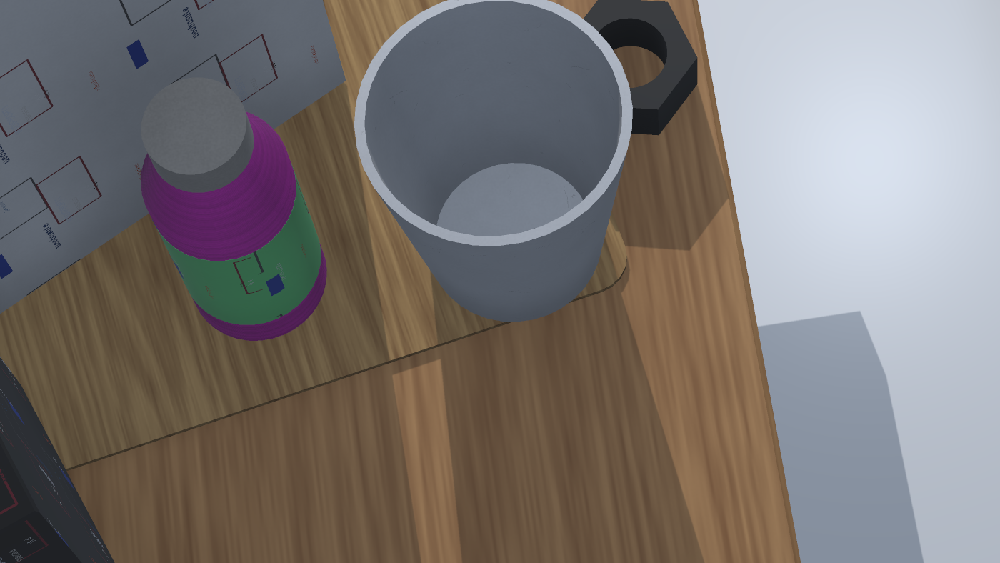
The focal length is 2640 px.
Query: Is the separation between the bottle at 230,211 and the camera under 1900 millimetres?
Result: yes
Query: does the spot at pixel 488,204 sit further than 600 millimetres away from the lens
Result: yes
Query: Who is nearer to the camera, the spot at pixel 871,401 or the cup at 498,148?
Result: That's the cup at 498,148.
